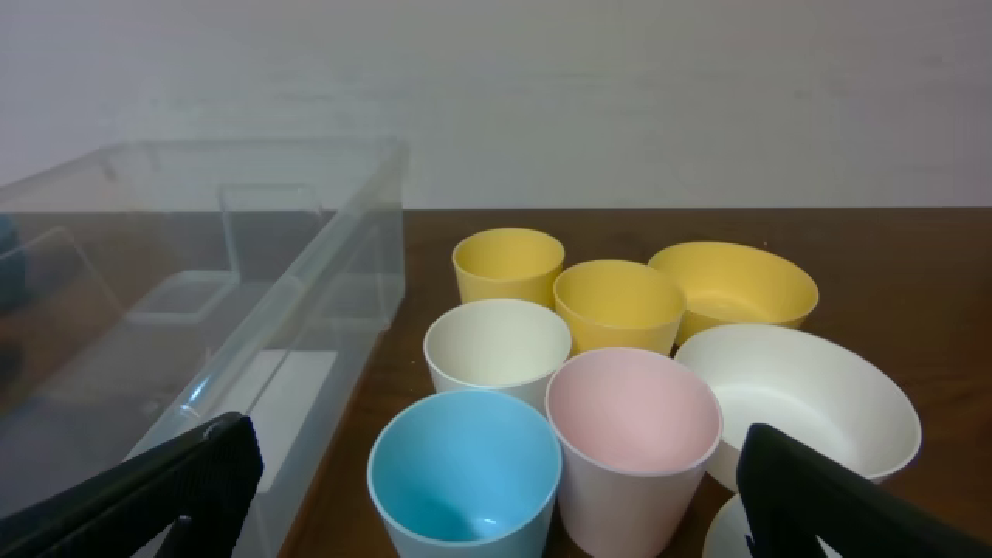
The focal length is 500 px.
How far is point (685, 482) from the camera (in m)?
0.195
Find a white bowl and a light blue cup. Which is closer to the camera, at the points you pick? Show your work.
White bowl: pixel (791, 382), depth ≈ 32.2 cm
Light blue cup: pixel (467, 450), depth ≈ 24.4 cm
Comparison: 24.4 < 32.2
Closer to the camera: light blue cup
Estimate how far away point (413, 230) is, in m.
0.580
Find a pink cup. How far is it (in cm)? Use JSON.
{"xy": [636, 419], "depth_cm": 26.1}
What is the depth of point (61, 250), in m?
0.378
